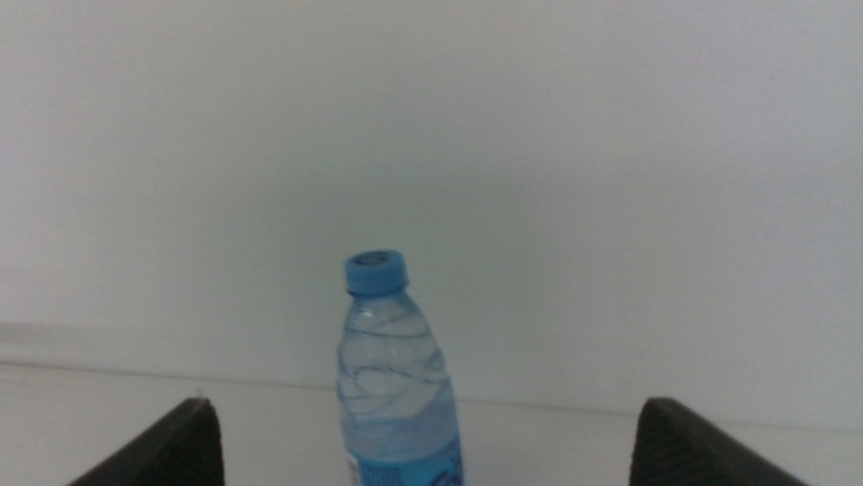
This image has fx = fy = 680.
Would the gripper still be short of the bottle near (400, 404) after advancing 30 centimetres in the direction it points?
no
